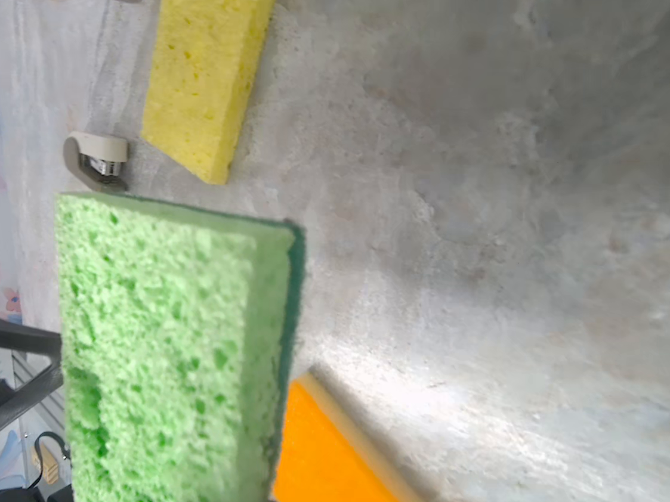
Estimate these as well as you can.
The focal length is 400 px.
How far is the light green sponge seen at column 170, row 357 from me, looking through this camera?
7.0 cm.
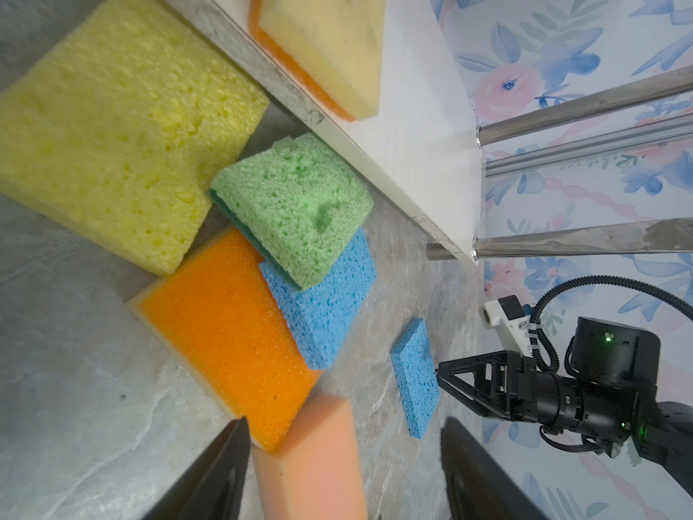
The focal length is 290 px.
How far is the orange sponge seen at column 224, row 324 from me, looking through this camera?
15.3 cm.
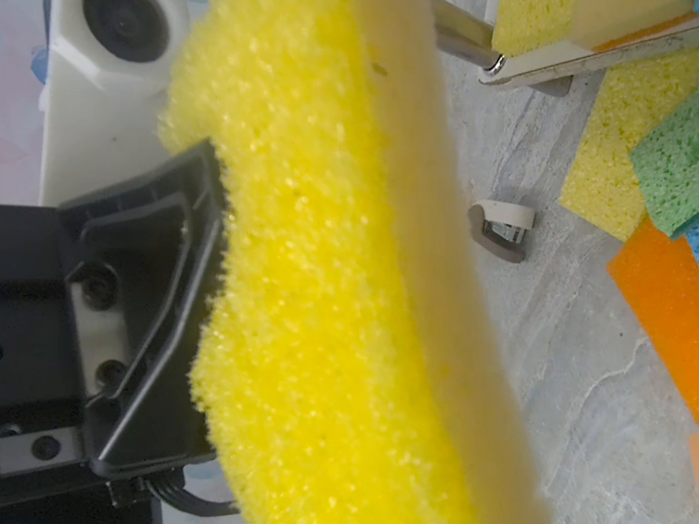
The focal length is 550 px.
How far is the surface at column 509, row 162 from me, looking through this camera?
47.1 cm.
